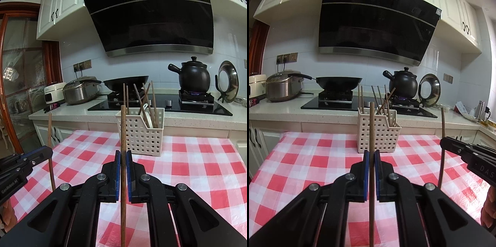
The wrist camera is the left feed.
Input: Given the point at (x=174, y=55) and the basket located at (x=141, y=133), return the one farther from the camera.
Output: The point at (x=174, y=55)
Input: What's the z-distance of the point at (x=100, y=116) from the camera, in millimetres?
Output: 556 mm
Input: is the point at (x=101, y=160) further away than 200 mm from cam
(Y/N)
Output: Y
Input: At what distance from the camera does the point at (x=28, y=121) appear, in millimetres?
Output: 1048 mm
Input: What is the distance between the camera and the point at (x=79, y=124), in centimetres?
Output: 65.7 cm
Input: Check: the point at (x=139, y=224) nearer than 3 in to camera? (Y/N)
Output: N
